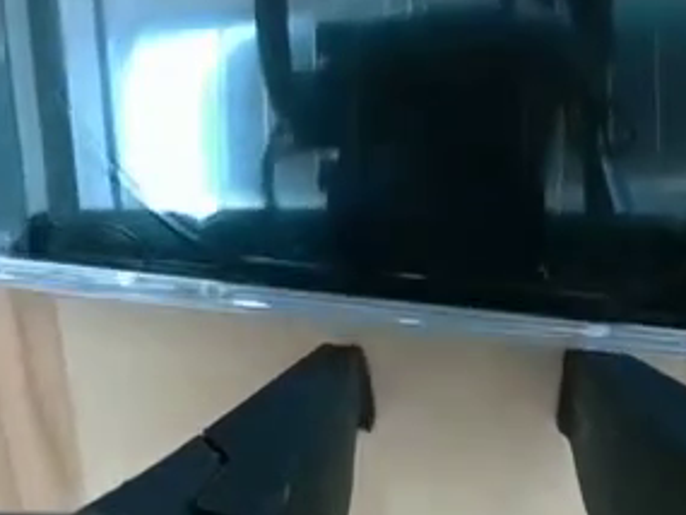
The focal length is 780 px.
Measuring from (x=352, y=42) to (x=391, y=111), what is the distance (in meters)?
0.011

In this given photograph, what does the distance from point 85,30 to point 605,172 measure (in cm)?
7.8

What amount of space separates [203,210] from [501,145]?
0.146ft

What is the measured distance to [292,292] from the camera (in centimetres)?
11.6

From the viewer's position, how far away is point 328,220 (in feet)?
0.376

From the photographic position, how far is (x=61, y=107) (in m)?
0.116

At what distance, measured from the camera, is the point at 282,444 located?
0.073 metres

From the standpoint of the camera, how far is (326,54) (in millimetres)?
111

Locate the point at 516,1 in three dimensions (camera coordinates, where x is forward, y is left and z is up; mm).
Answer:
(108, -25, 36)

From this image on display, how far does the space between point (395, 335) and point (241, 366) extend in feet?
0.077

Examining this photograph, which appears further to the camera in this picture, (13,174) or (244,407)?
(13,174)

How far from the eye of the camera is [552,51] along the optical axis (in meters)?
0.108

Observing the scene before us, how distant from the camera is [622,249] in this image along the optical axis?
11.0 centimetres

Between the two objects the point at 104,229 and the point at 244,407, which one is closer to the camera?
the point at 244,407

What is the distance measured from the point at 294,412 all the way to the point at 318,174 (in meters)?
0.044

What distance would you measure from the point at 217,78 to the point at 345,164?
0.073ft

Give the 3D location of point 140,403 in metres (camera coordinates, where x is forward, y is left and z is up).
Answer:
(0.120, 0.030, -0.022)

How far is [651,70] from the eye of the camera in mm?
107

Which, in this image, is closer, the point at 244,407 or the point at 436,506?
the point at 244,407

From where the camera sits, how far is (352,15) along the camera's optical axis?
4.35 inches

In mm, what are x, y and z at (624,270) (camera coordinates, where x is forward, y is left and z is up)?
(111, -41, -2)
